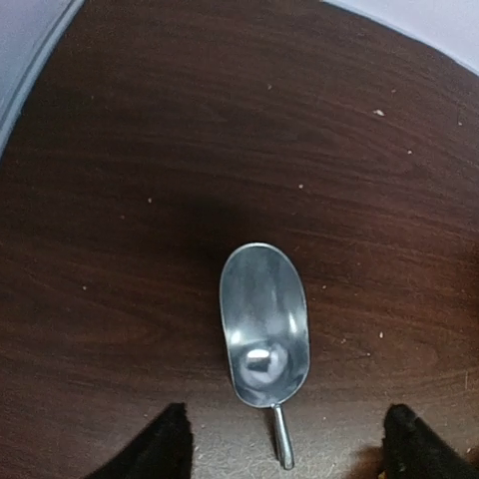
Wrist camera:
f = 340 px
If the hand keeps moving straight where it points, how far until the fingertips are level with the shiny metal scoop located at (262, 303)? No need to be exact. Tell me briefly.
11 cm from the fingertips.
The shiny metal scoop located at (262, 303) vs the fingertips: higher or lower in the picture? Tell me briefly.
The shiny metal scoop located at (262, 303) is higher in the picture.
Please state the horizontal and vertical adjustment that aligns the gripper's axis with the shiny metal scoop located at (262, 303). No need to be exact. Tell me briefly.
Move 2 cm to the left and 3 cm down.
